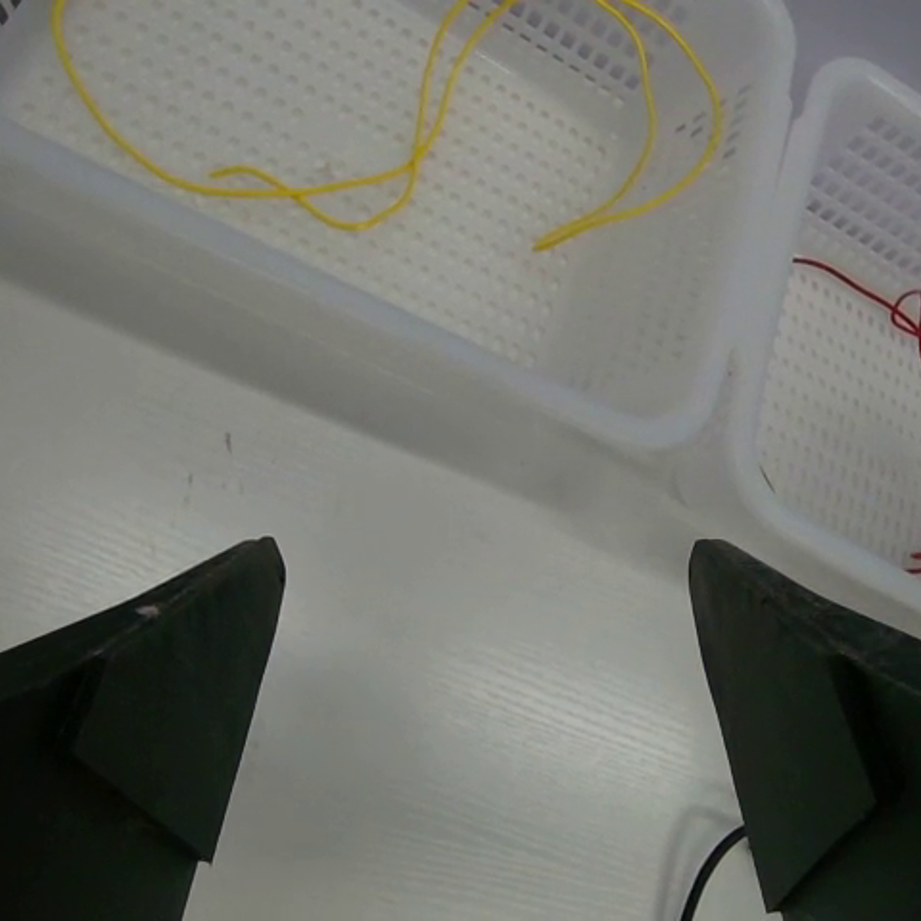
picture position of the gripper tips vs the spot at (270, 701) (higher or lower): Higher.
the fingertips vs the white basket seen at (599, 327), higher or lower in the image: Lower.
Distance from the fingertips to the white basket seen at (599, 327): 24.1cm.
